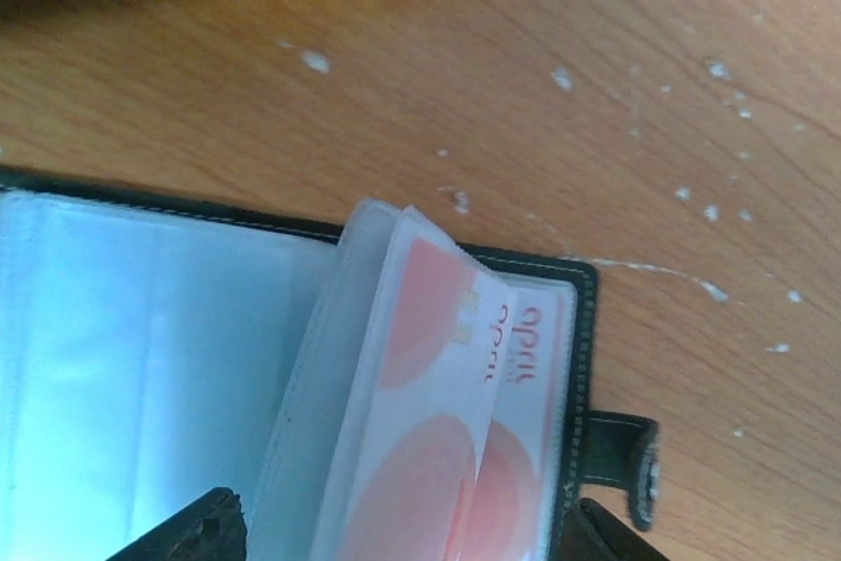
- Which way to the card holder at (x=607, y=450) from the tool tip, left or right?
- Right
- From this vantage point, how far off is the card holder at (x=607, y=450)? In metres, please.
- 0.158 metres
